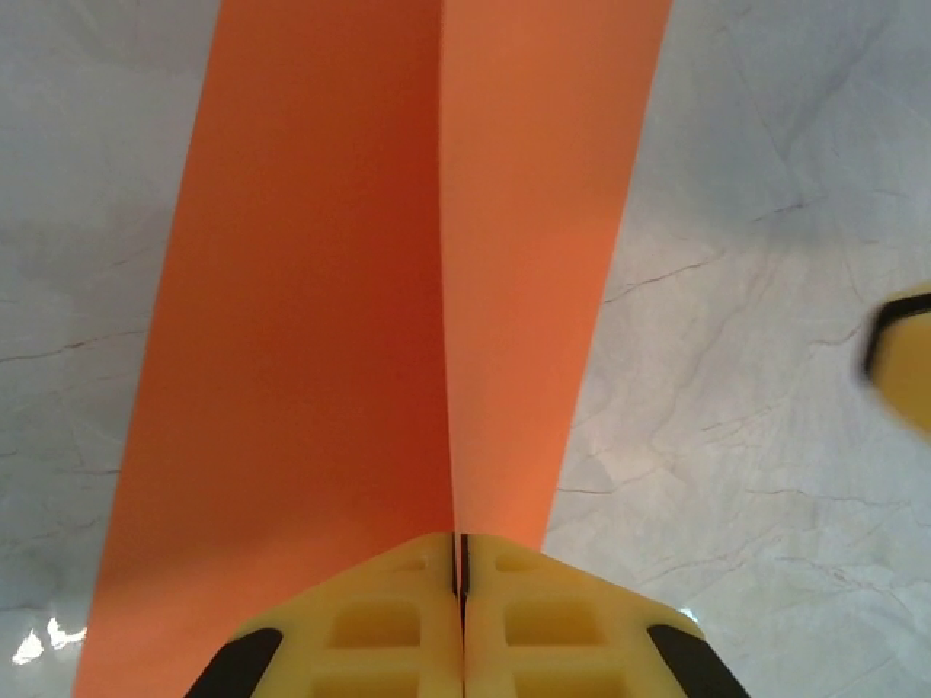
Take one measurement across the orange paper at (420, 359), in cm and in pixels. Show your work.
Actual size ≈ 9.4 cm
Opposite edges: (158, 302), (575, 394)
Size in pixels = √((575 - 158)² + (394 - 302)²) = 427 px
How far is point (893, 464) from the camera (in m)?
0.22
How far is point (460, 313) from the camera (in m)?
0.12
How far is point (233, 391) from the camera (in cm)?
10.5
